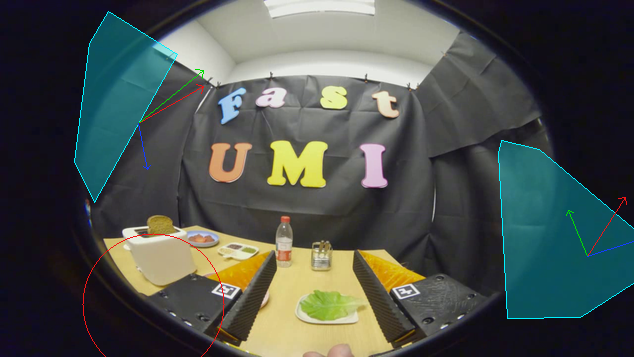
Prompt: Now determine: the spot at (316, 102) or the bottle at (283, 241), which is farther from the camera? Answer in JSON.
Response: {"result": "spot at (316, 102)"}

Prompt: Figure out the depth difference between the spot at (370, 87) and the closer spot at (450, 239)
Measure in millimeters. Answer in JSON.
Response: {"result_mm": 432}

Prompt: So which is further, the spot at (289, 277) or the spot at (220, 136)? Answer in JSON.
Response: {"result": "spot at (220, 136)"}

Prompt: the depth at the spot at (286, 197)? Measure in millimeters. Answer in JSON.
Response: {"result_mm": 948}

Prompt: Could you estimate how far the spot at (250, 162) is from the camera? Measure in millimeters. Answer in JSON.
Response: {"result_mm": 979}

